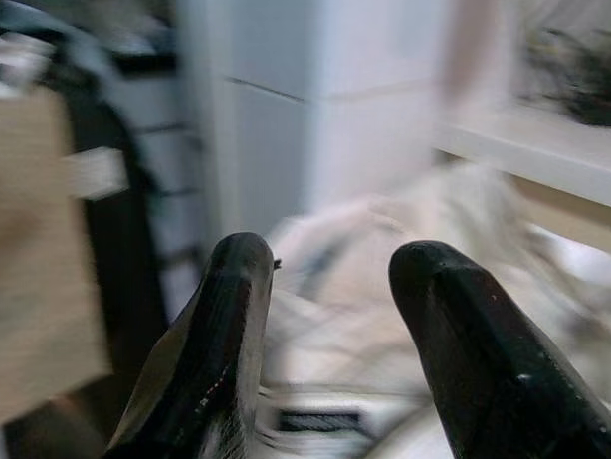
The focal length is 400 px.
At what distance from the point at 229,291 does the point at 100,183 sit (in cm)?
40.7

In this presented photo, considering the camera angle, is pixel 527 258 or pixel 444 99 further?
pixel 444 99

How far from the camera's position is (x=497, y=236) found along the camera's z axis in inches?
14.47

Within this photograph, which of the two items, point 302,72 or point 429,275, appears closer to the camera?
point 429,275

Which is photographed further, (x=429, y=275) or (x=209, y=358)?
(x=429, y=275)

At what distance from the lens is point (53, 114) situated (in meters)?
0.368

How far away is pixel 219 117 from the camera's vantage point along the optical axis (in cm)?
41.5

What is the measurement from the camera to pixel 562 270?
348 millimetres

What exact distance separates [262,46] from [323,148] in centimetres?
10.3

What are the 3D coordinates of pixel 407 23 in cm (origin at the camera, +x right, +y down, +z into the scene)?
(9.1, -18.4, 35.3)

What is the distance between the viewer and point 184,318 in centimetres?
6.6

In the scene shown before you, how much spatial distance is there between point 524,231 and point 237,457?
0.361 metres

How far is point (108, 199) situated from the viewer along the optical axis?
431 millimetres

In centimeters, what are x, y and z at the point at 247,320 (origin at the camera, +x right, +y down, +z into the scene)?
(-1.0, 1.5, 6.7)

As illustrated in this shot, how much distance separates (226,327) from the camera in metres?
0.063

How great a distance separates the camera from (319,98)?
0.323 meters

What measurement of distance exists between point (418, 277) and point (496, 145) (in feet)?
1.362

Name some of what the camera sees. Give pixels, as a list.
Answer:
- pale clothes [384, 323]
